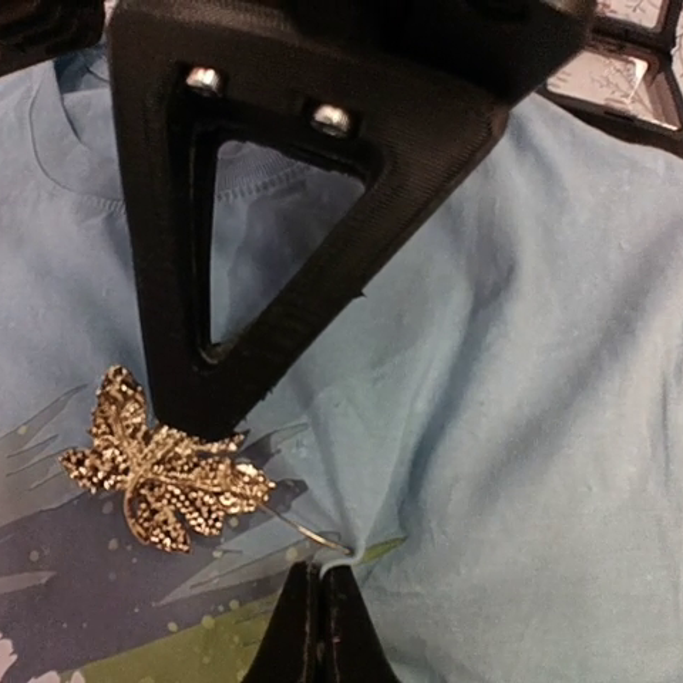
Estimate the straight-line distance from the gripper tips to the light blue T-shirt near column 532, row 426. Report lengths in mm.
61 mm.
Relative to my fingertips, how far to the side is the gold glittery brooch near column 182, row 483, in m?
0.029 m left.
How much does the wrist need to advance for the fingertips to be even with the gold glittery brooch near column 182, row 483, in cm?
1.2 cm.
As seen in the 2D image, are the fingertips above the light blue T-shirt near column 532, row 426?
No.
